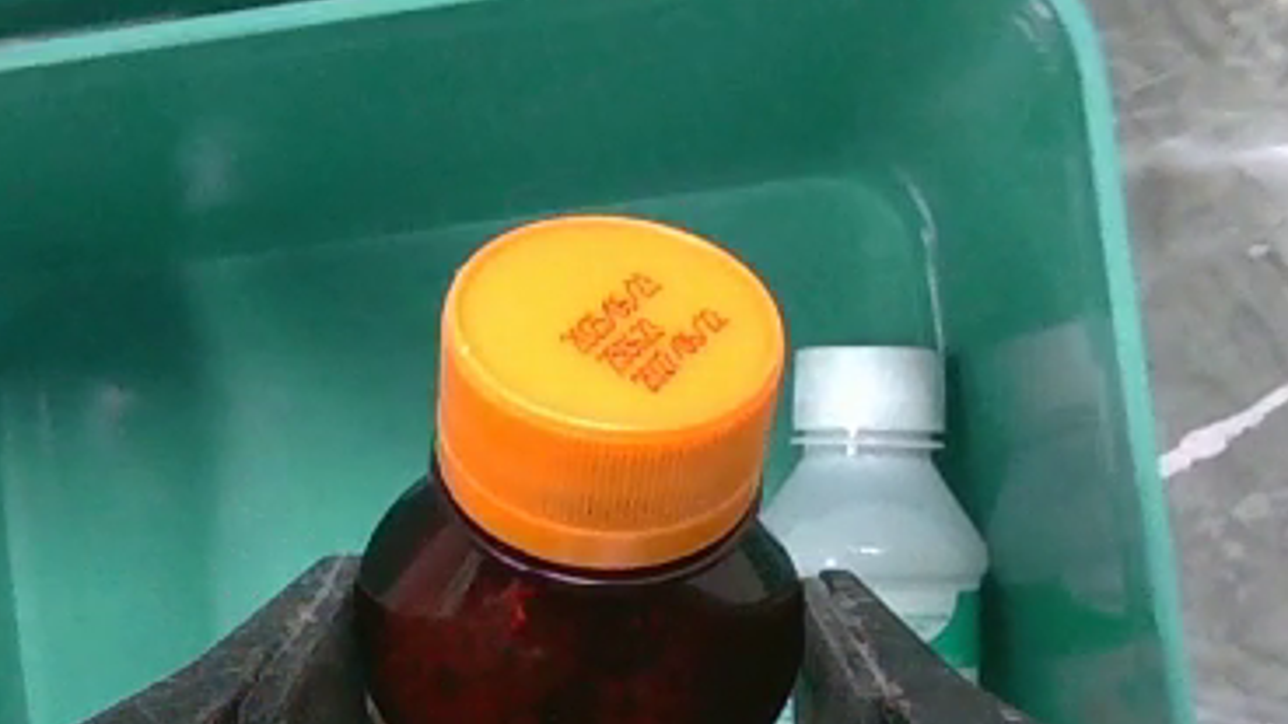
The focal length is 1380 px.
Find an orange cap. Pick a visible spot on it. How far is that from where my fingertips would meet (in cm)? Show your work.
Where the fingertips would meet: at (620, 576), depth ~ 14.9 cm
Orange cap: at (610, 344), depth ~ 10.9 cm
Forward = object depth - fingertip depth = 10.9 - 14.9 = -4.0 cm
Right of the fingertips ~ 0.0 cm
Down from the fingertips ~ -2.3 cm
Straight-line distance = sqrt(forward**2 + right**2 + down**2) = sqrt((-4.0)**2 + 0.0**2 + (-2.3)**2) = 4.6 cm
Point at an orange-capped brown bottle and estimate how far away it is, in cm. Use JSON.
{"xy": [579, 603], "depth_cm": 11.5}
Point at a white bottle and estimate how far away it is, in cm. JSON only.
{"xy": [869, 508], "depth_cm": 24.9}
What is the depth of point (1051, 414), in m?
0.201
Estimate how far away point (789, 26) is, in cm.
19.6
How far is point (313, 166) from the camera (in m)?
0.235
